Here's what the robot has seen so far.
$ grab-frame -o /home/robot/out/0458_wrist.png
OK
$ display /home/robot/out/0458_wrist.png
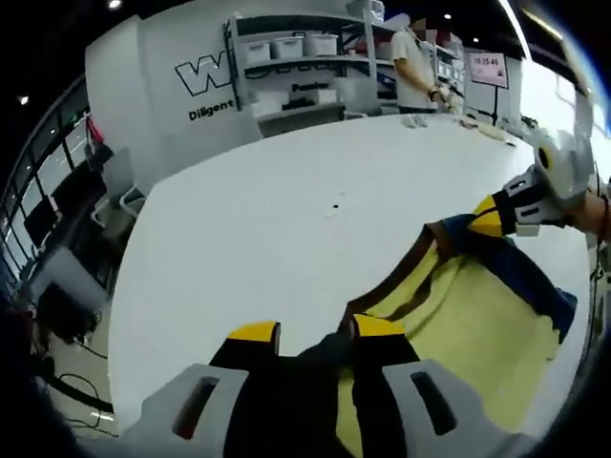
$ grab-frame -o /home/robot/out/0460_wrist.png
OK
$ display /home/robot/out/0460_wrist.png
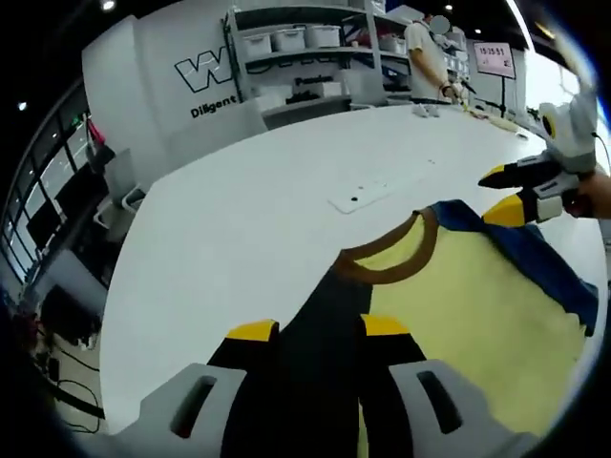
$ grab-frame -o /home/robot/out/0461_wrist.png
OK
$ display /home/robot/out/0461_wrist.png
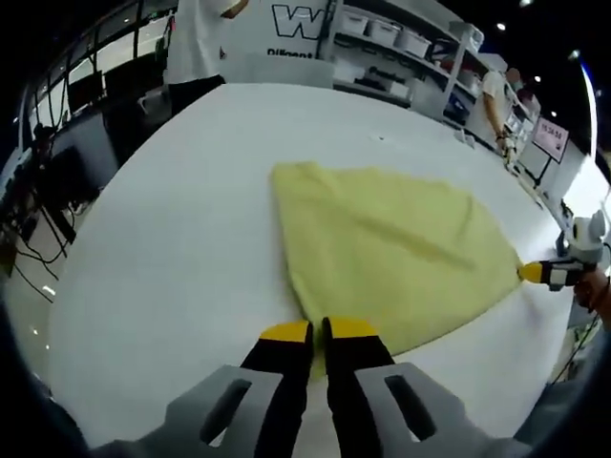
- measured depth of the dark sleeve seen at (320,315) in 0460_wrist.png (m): 0.173
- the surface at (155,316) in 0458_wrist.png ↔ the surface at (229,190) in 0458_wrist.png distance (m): 0.335
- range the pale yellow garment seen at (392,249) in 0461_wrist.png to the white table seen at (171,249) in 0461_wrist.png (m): 0.197
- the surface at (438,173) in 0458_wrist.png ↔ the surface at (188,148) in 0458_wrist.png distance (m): 0.937
